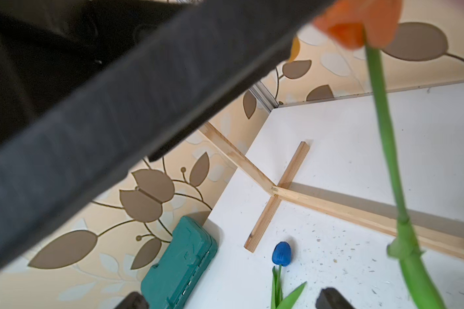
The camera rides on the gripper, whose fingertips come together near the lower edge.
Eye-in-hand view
**Tell me the sideways distance I'd have to cover to line up with the blue tulip. No need to be exact. Use a full sentence.**
The off-center distance of the blue tulip from the gripper centerline is 4 inches right.

**How far back from the lens is the blue tulip? No need to be exact. Use a full sentence.**
From the lens, the blue tulip is about 16 inches away.

